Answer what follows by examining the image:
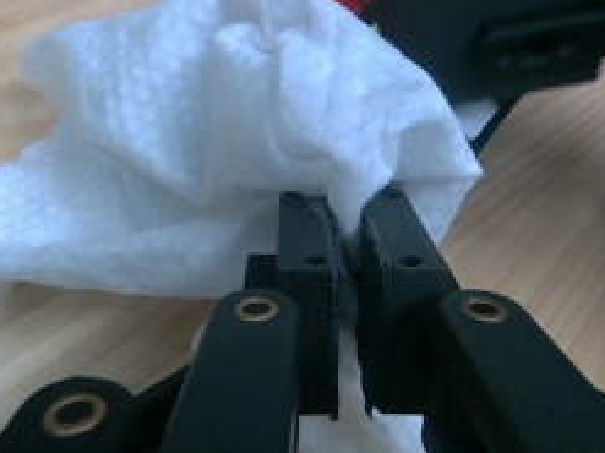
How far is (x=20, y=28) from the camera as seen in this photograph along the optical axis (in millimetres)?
161

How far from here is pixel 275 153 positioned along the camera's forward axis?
3.43 inches

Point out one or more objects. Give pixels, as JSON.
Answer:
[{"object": "white dimpled tissue", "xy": [221, 121]}]

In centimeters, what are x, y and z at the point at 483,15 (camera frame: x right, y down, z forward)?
(3.3, -3.8, 9.6)

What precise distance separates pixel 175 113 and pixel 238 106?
0.01 m

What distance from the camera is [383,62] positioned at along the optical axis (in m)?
0.09

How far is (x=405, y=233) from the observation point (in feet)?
0.27

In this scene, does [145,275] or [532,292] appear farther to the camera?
[532,292]

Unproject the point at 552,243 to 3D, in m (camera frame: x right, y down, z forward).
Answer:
(0.084, 0.006, 0.181)

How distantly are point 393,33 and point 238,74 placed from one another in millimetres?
30

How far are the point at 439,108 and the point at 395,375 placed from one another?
0.04m

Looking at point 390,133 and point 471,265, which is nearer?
point 390,133

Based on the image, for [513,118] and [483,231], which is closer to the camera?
[483,231]

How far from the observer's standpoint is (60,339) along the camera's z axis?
0.12 m

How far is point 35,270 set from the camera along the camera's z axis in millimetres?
103

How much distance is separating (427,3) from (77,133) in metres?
0.07

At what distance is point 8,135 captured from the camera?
142 mm

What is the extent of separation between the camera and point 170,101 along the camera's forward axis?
0.10 meters
